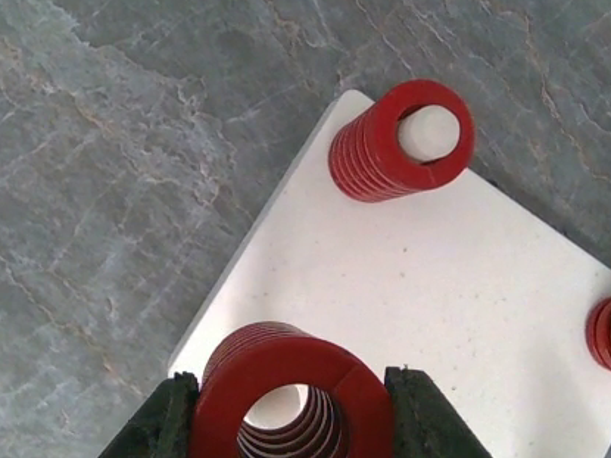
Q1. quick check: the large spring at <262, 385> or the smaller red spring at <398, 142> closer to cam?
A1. large spring

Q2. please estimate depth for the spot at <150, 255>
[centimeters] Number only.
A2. 20.4

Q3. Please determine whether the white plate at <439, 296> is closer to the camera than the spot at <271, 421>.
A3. No

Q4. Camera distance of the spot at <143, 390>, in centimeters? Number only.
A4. 20.1

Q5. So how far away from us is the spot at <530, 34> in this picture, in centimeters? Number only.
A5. 23.9

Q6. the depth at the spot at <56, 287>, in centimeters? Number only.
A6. 19.7

